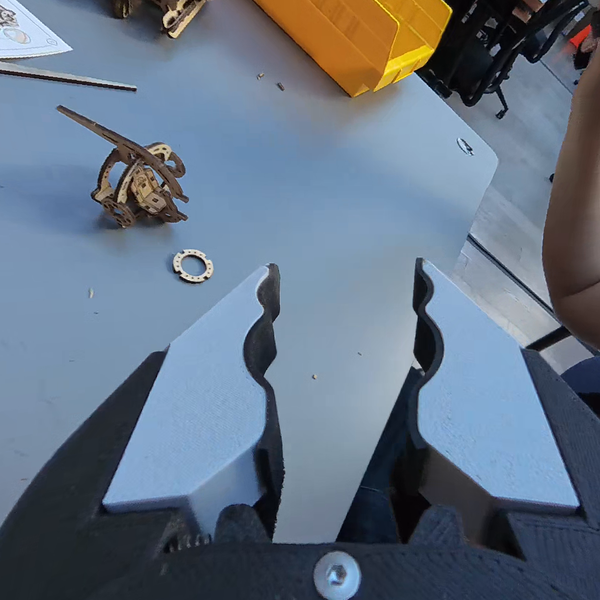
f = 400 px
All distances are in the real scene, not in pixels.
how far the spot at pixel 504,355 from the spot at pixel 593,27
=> About 45.6 cm
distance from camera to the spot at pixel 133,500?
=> About 6.7 cm
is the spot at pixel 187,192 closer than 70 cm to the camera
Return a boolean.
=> True
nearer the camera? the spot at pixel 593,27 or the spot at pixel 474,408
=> The spot at pixel 474,408
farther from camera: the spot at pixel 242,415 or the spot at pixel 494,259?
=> The spot at pixel 494,259
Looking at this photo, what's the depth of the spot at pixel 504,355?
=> About 8.5 cm
